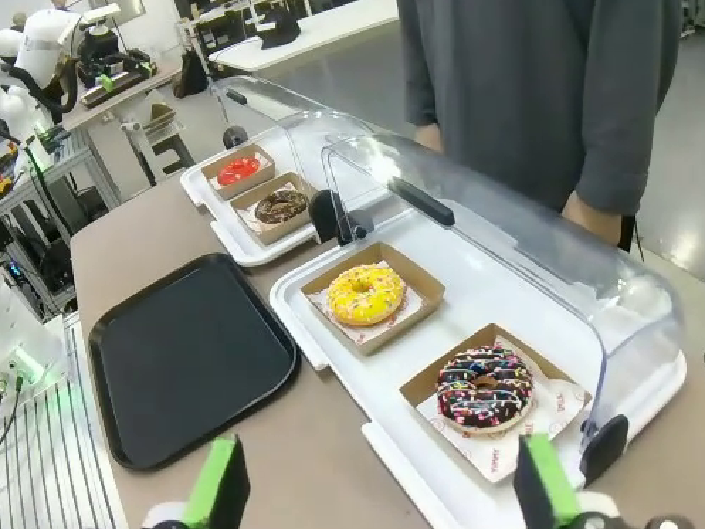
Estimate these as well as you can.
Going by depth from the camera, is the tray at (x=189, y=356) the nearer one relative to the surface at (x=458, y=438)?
Nope.
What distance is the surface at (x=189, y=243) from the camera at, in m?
About 0.861 m from the camera.
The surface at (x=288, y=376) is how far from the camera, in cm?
About 56.2 cm.
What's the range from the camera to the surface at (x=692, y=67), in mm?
About 2770 mm from the camera.
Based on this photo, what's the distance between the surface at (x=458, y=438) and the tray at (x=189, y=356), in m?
0.374 m
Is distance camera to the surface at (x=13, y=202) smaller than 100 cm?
Nope.
